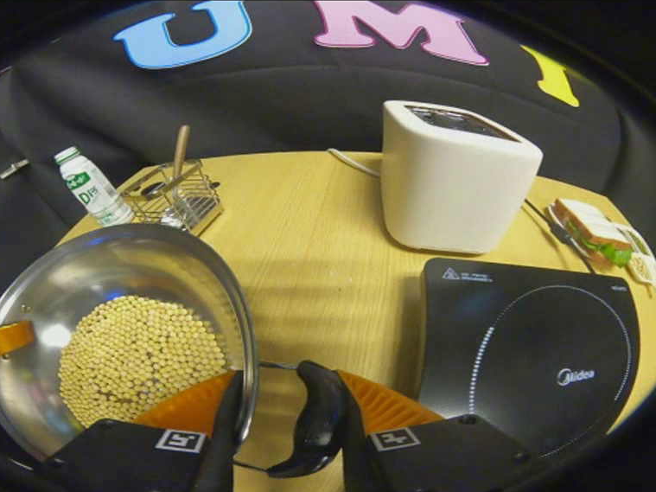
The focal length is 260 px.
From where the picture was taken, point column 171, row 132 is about 21.3 in away.
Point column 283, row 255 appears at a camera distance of 10.8 in.
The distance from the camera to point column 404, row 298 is 8.9 in.
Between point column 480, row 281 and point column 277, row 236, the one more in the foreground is point column 480, row 281.
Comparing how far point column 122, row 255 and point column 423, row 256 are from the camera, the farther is point column 423, row 256.
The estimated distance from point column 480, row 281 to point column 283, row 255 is 7.7 in.
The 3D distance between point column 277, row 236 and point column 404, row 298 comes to 6.3 in.
